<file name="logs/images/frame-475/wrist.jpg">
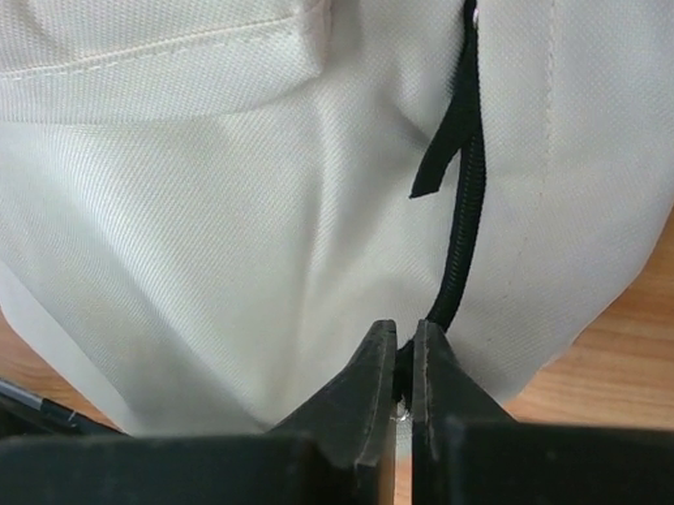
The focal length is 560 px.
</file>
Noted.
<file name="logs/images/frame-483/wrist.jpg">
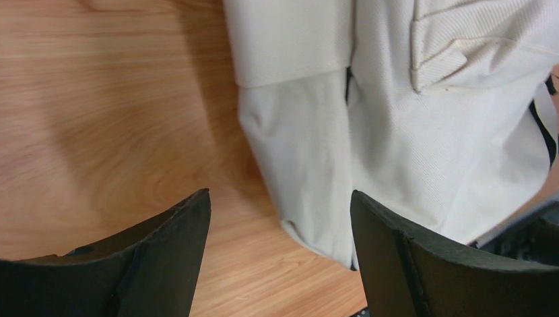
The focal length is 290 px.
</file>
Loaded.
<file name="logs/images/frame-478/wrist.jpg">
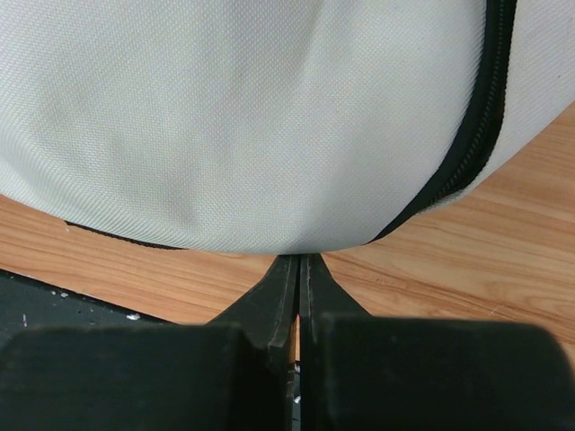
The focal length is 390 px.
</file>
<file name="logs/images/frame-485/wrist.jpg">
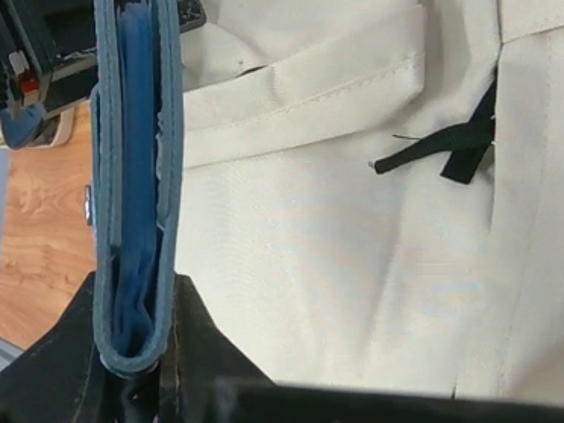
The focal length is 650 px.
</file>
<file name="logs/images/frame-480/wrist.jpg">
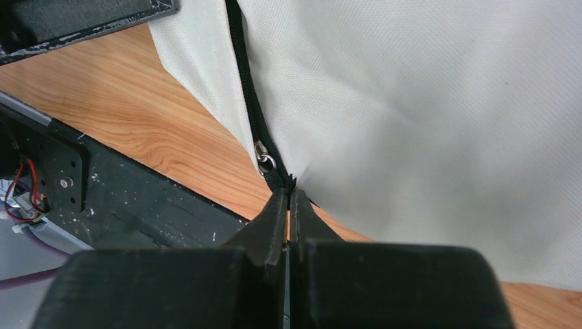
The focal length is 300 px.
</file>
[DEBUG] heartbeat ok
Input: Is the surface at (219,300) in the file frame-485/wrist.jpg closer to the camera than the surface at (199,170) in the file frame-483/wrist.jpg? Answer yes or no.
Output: no
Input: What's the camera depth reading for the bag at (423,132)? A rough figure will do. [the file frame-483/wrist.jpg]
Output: roughly 16 cm
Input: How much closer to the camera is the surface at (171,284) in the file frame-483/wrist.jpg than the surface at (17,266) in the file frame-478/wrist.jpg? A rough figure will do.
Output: 13 cm
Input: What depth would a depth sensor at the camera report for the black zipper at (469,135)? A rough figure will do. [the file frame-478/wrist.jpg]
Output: roughly 13 cm
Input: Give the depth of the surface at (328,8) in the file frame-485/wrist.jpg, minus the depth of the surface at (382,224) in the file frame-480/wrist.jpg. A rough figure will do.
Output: 9 cm
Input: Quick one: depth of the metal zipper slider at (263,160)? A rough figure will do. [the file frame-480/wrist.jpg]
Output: roughly 18 cm
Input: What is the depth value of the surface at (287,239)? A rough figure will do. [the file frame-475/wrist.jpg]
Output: roughly 16 cm
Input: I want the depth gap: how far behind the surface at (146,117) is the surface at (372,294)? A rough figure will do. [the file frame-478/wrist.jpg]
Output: roughly 7 cm
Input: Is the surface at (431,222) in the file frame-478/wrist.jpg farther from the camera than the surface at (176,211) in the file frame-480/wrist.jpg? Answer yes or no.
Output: no
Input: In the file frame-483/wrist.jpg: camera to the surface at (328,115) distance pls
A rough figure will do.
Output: roughly 15 cm
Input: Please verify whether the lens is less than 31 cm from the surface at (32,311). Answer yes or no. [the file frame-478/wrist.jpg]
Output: yes
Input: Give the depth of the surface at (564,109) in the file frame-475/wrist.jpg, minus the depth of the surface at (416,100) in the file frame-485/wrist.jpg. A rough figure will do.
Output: -15 cm
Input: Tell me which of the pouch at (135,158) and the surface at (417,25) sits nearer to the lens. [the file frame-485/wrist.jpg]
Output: the pouch at (135,158)
